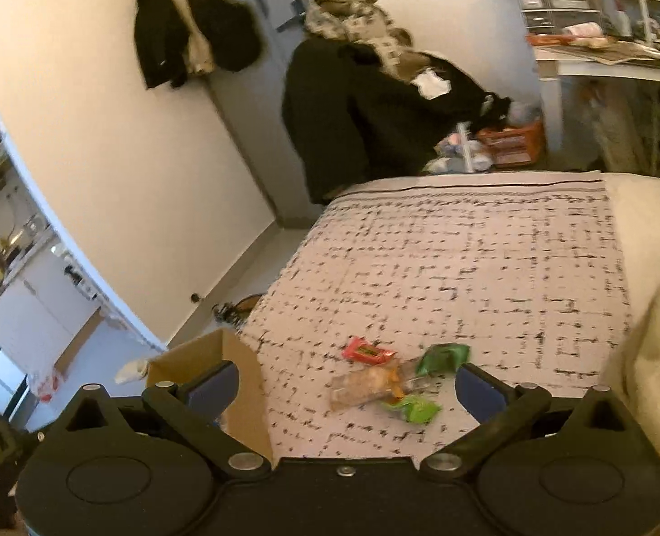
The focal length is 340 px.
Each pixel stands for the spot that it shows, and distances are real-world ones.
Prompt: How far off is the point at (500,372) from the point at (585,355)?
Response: 9.6 centimeters

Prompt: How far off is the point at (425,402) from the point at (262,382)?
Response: 22.5 centimeters

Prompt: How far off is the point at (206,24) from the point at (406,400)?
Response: 137.2 centimeters

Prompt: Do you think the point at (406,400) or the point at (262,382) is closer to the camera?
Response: The point at (406,400)

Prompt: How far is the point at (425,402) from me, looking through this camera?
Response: 30.9 centimeters

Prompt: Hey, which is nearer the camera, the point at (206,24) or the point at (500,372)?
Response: The point at (500,372)

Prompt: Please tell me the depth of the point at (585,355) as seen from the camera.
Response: 26.3 centimeters

